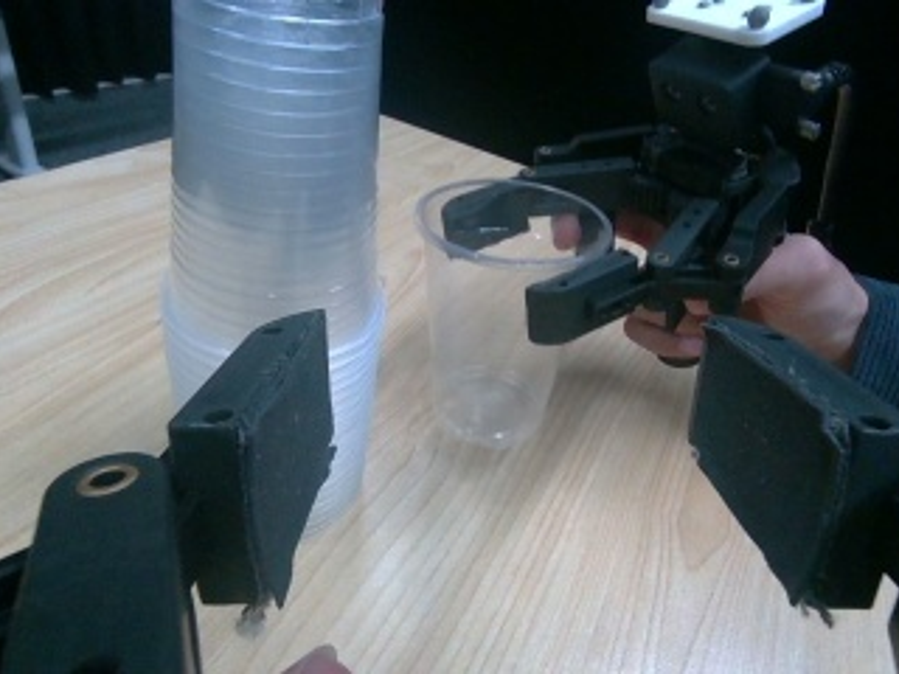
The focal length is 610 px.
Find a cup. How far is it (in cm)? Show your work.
Location: (493, 220)
Endpoints: (514, 181), (514, 445)
Size in pixels = 445 - 181 = 264 px
Physical size ≈ 11.0 cm
Distance = focal length · physical size / size in pixels = 610 · 11.0 / 264 = 25.4 cm
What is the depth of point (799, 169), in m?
0.234
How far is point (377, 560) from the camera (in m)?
0.232
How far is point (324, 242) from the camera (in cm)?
16.8
